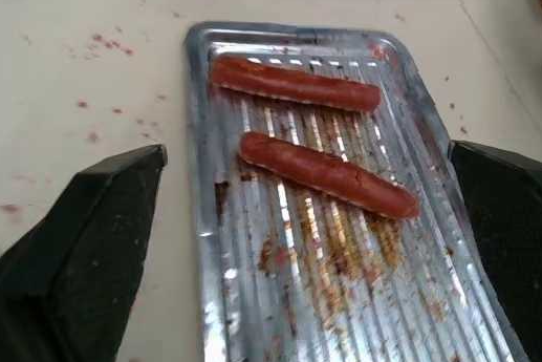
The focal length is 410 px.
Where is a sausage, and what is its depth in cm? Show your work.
Location: (316, 169)
Edges: (241, 139), (417, 209)
Size in pixels = √((417 - 241)² + (209 - 139)²) = 189 px
Physical size ≈ 8.8 cm
Distance from the camera = focal length · physical size / size in pixels = 410 · 8.8 / 189 = 19.1 cm
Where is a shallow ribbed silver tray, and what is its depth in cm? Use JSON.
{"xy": [319, 284], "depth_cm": 17.6}
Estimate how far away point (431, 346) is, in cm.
17.6
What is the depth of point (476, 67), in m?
0.297
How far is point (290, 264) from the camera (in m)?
0.177
